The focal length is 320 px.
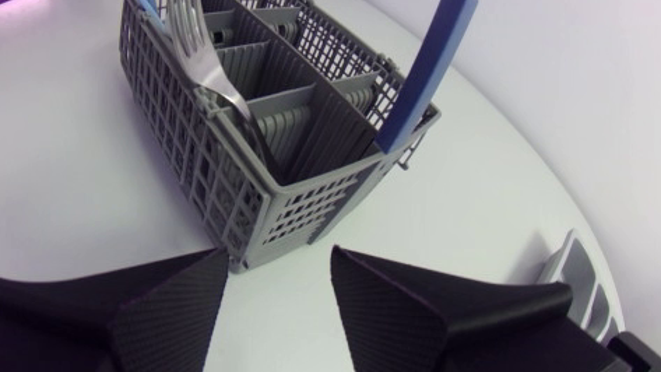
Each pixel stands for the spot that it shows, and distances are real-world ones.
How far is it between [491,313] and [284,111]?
160 mm

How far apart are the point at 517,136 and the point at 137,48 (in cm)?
65.1

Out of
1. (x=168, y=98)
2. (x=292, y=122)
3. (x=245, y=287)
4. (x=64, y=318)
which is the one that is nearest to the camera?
(x=64, y=318)

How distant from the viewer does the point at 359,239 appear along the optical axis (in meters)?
0.274

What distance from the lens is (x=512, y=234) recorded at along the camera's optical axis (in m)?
0.373

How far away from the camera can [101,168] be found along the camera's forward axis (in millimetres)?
209

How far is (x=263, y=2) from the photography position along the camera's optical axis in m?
0.285

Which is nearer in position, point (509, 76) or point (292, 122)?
point (292, 122)

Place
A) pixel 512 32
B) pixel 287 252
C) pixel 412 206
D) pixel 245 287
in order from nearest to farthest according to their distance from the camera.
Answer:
pixel 245 287
pixel 287 252
pixel 412 206
pixel 512 32

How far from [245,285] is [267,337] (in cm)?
4.0

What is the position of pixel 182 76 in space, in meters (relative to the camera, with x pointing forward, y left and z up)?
(0.144, 0.075, 0.057)

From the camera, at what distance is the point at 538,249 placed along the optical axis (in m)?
0.384

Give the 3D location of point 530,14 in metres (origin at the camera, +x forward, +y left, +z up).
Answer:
(0.473, -0.414, 0.326)

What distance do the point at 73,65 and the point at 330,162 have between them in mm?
314

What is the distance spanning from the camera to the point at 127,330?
44 mm

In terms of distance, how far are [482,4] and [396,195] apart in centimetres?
50.1

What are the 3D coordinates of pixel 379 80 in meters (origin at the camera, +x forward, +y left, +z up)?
(0.238, -0.040, 0.082)

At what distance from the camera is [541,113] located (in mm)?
551

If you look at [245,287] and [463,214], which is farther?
[463,214]

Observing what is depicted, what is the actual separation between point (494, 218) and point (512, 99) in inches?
13.98

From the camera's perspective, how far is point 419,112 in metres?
0.147

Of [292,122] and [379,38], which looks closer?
[292,122]

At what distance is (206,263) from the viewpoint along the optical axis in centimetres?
9.3
